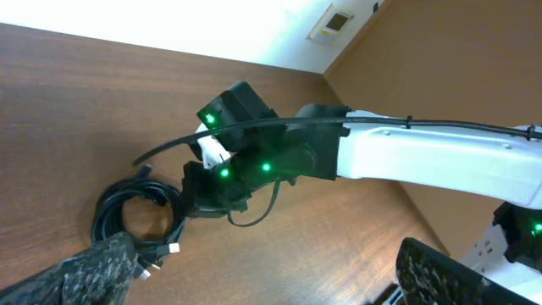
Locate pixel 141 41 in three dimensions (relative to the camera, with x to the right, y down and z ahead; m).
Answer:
(-0.309, -0.263, 0.646)

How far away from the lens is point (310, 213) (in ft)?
2.085

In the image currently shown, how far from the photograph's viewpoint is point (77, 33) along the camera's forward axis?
1.836ft

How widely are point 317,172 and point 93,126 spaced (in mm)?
399

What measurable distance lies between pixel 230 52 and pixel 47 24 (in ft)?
1.407

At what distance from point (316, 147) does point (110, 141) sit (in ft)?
1.218

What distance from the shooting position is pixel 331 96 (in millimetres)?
1093

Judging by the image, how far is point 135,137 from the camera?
1.638 feet

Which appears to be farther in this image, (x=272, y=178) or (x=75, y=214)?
(x=75, y=214)

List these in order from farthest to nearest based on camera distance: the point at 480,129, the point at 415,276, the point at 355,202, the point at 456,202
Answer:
1. the point at 456,202
2. the point at 355,202
3. the point at 480,129
4. the point at 415,276

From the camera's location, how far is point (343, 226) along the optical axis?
26.56 inches

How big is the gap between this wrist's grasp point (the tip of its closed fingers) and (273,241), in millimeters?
462

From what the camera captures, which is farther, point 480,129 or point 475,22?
point 475,22

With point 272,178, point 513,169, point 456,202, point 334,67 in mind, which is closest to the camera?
point 513,169

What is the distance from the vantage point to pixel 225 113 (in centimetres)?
31.0

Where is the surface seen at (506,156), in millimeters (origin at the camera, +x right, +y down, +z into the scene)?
(197, 3, 229)

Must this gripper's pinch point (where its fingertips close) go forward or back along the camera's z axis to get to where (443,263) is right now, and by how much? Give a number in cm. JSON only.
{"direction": "back", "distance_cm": 2.1}

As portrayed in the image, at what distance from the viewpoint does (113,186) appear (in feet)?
1.367

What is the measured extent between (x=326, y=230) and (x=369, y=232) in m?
0.159

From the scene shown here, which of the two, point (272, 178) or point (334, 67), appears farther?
point (334, 67)

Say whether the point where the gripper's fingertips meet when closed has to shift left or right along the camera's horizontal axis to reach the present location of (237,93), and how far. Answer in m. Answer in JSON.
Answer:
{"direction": "left", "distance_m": 0.037}

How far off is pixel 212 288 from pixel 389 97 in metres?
0.861

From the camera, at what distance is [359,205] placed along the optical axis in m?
0.764

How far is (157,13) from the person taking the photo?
607mm

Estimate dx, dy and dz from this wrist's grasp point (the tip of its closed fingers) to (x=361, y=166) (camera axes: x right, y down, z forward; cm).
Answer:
(9.1, -2.0, 18.3)

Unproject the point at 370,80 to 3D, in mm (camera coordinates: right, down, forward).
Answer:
(369, -272, 1024)

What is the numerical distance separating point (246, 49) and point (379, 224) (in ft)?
2.103
